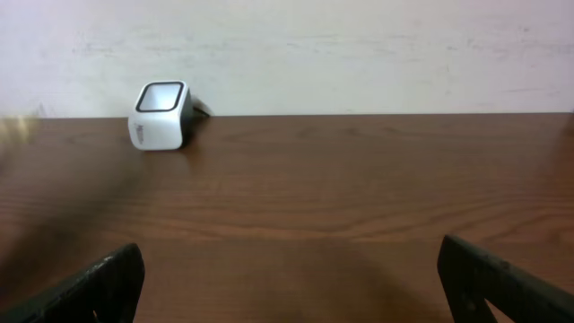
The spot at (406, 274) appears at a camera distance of 11 inches.
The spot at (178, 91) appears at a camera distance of 20 inches.
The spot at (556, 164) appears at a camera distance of 17 inches.
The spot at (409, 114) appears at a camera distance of 23 inches.
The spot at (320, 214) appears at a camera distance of 14 inches.
